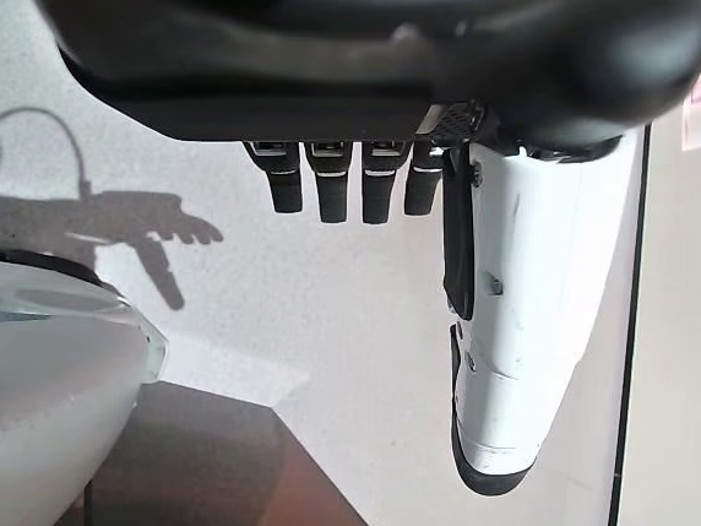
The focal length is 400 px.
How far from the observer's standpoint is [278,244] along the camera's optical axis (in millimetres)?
679

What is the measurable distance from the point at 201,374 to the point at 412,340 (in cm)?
46.2

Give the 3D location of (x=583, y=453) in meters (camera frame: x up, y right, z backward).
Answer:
(-0.658, 0.810, -1.393)

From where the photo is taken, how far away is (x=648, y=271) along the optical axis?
163.0cm

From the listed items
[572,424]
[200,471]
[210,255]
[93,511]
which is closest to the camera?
[93,511]

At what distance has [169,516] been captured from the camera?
0.979 ft

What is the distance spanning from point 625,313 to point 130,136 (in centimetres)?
176.2

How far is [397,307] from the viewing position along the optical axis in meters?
0.862

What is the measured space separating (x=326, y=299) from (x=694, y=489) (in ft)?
4.553

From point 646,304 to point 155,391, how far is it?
1777mm

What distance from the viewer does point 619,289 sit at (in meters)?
1.542

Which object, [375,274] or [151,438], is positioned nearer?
[151,438]

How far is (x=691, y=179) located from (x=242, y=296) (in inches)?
81.85

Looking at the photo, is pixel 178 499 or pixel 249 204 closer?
pixel 178 499

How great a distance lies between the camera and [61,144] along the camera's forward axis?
496 millimetres

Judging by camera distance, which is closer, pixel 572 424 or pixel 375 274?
pixel 375 274

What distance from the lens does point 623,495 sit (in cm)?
132.4

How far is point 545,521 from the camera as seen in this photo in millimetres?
1242

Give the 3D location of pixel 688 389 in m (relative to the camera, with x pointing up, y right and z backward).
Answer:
(-0.438, 1.172, -1.373)

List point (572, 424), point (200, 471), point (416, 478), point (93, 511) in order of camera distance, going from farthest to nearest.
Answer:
point (572, 424), point (416, 478), point (200, 471), point (93, 511)

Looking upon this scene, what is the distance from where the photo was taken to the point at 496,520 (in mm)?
1074

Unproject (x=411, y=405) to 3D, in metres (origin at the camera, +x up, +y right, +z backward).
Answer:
(-0.310, 0.133, -0.883)

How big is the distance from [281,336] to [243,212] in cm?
21.6
